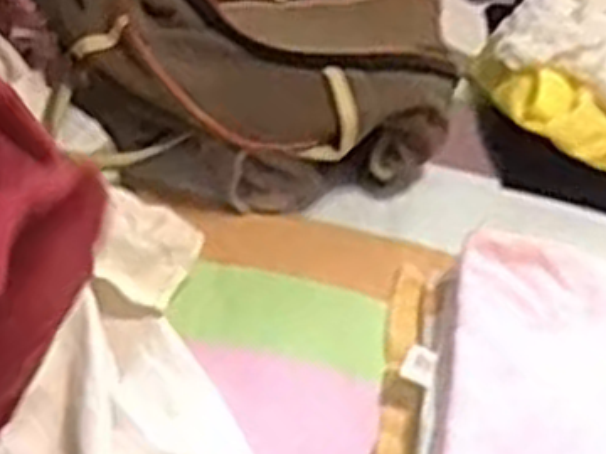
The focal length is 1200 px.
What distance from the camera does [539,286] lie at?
1.016 meters

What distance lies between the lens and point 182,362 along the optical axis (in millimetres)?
979

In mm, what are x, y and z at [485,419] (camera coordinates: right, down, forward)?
(128, 139, 919)

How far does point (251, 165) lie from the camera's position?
112.7 centimetres

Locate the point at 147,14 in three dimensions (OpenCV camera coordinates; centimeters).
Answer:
(-14.2, -19.6, 109.6)

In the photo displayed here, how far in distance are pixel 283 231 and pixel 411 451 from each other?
0.880 feet

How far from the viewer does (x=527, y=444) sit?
2.987 feet

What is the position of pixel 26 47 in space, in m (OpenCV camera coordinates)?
(-0.284, -0.185, 1.213)

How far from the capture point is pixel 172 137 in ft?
3.588

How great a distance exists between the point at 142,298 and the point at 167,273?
3.8 centimetres

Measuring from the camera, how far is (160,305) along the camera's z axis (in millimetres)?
1008

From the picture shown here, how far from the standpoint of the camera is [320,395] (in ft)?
3.283

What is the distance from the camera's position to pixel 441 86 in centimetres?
113.4

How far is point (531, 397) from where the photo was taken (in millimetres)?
943

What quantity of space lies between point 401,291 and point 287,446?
188 millimetres
